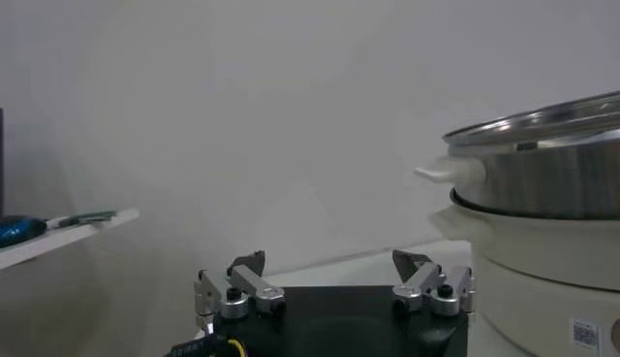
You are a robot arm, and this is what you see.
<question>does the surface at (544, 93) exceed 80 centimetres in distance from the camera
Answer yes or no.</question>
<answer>No.</answer>
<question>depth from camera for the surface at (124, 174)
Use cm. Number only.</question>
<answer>67.0</answer>
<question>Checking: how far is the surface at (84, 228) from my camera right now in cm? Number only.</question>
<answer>45.5</answer>
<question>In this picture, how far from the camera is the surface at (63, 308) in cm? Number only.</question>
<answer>72.3</answer>
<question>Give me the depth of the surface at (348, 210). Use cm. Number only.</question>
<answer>65.2</answer>
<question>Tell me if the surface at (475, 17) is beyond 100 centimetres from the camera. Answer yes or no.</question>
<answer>No.</answer>
